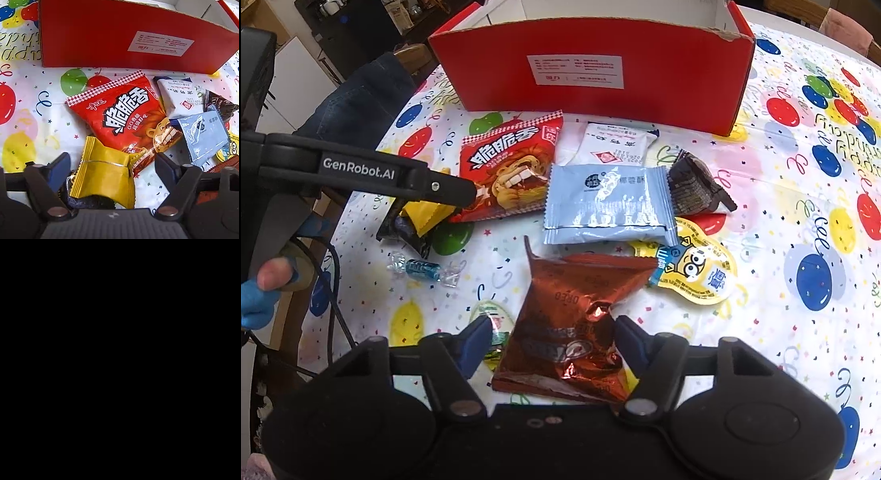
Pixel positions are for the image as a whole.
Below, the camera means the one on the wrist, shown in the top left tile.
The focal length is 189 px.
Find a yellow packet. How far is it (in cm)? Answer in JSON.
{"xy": [105, 177], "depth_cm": 14.4}
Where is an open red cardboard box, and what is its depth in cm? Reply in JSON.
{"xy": [115, 39], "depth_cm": 19.6}
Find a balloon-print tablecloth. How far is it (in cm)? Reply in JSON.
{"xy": [14, 94], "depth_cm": 20.0}
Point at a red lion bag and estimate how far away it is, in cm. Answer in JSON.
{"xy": [128, 117], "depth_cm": 19.4}
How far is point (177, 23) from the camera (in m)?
0.18
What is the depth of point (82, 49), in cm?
20.4
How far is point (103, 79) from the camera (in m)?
0.24
